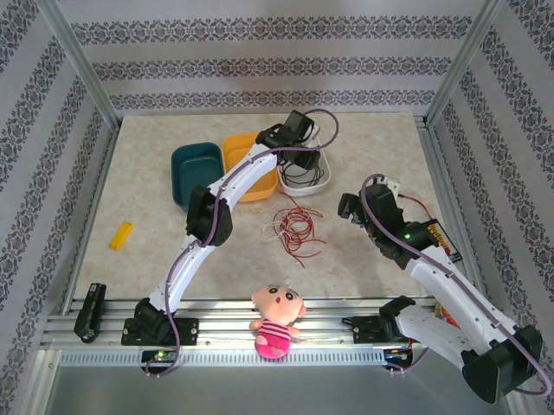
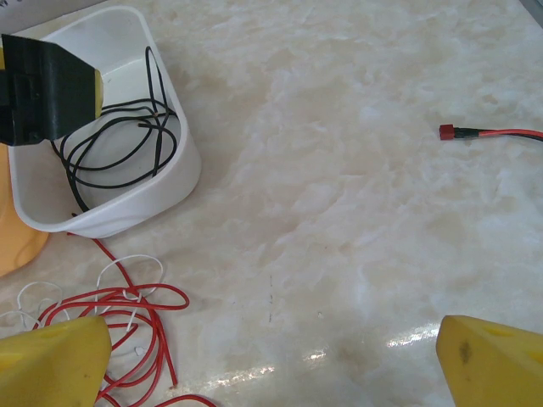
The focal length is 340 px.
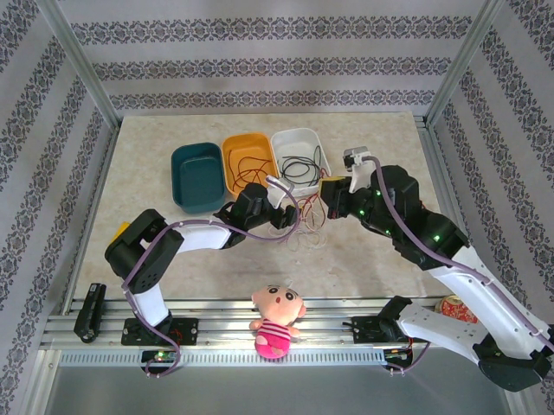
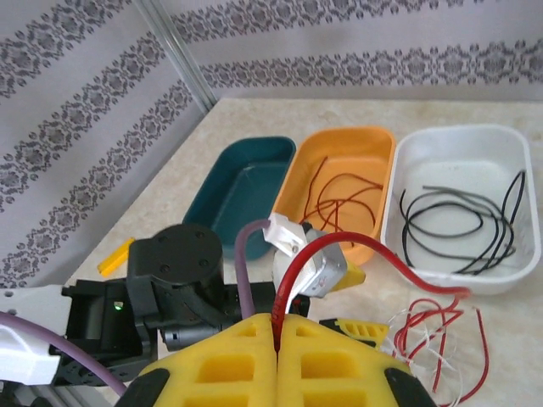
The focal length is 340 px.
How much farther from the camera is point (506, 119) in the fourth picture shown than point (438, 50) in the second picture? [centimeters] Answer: 20.1
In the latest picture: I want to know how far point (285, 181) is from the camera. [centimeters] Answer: 54.2
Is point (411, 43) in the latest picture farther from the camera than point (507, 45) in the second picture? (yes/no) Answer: Yes.
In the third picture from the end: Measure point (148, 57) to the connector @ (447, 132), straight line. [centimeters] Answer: 31.7
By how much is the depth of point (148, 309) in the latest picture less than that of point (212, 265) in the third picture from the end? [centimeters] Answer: 4.8
